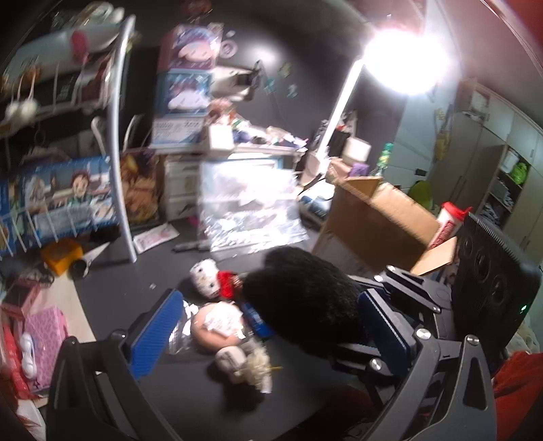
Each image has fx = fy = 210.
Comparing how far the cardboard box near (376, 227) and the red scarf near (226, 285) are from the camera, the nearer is the cardboard box.
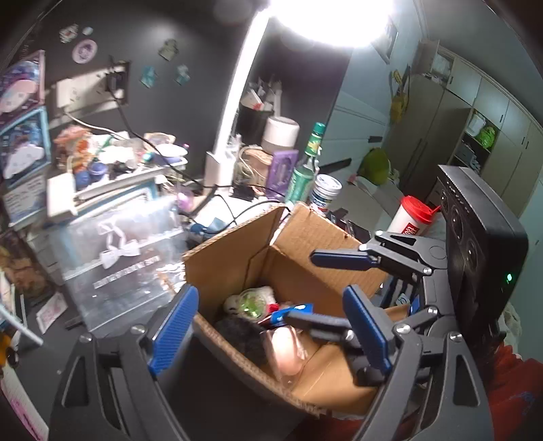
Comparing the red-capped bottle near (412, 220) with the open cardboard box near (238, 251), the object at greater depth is the red-capped bottle.
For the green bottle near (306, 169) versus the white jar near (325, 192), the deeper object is the white jar.
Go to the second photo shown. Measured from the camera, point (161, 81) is 32 cm away.
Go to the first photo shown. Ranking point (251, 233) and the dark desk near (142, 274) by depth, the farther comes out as point (251, 233).
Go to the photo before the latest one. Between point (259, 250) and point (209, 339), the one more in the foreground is point (209, 339).
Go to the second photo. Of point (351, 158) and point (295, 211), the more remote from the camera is point (351, 158).
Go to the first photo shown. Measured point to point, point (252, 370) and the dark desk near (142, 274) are 22 cm apart.
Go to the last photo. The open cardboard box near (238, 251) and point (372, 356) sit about 17 cm from each other.
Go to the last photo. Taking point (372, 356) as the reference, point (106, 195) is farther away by 17 cm.
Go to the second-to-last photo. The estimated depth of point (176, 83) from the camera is 26 cm.
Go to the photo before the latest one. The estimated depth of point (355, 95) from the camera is 62 cm.
